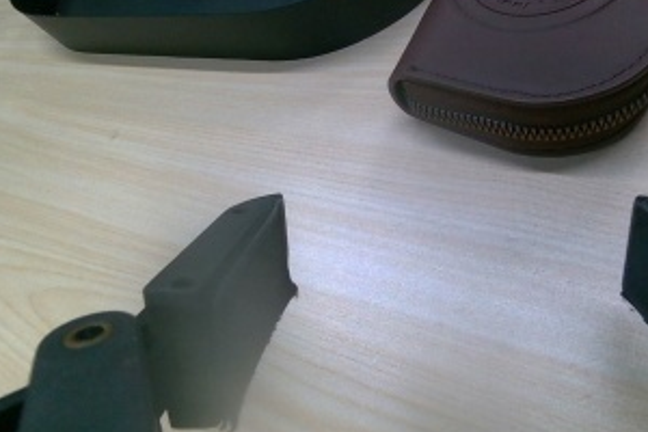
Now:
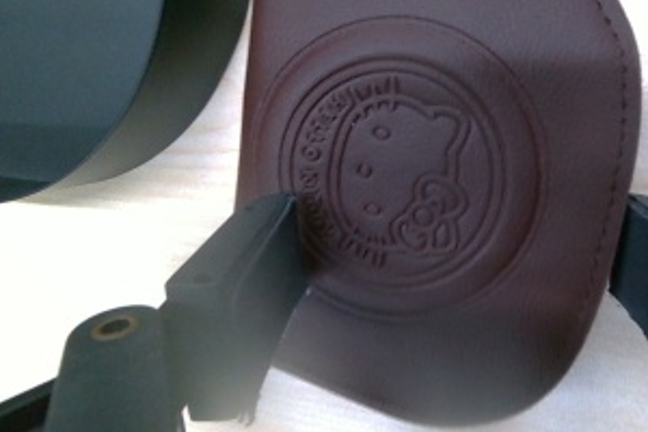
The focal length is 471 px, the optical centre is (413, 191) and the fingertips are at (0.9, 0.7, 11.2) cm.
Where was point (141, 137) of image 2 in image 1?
[367, 7]
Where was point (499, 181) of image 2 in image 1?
out of view
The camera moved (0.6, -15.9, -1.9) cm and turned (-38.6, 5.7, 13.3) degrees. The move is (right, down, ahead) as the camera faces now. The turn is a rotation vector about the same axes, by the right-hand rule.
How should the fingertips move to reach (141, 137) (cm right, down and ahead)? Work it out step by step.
Match in image 1: (367, 7)
Lens distortion: small
Corrected for the turn = (367, 7) rotated by (38.6, -5.7, -13.3) degrees = (119, -588)
Disparity in y = -588 - 137 = -725 px
Pixels from centre = -588 - 191 = -779 px
Depth = (focal length × move down - pixels from centre × move ahead) / disparity = (471 × (-15.9) - (-779) × (-1.9)) / (-725) = (-7488.9 - 1480.1) / (-725) = -8969 / (-725) = 12.4 cm
Right of the camera = (x - centre x) × depth / focal length = (141 - 413) × 12.4 / 471 = -7.2 cm
Down from the camera = (y - centre y) × depth / focal length = (137 - 191) × 12.4 / 471 = -1.4 cm
Offset = (right, down, depth) - fingertips = (-7.2, -1.4, 12.4) - (0.9, 0.7, 11.2) = (-8.1, -2.1, 1.2) cm
Between the fingers? no
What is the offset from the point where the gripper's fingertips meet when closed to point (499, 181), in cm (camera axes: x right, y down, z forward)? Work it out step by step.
Match in image 1: out of view, so can't triangulate
Estimated depth ≈ 9.1 cm
Right of the camera = (x - centre x) × depth / focal length = (499 - 413) × 9.1 / 471 = 1.7 cm
Down from the camera = (y - centre y) × depth / focal length = (181 - 191) × 9.1 / 471 = -0.2 cm
Offset = (right, down, depth) - fingertips = (1.7, -0.2, 9.1) - (0.9, 0.7, 11.2) = (0.8, -0.9, -2.1) cm
Between the fingers? maybe
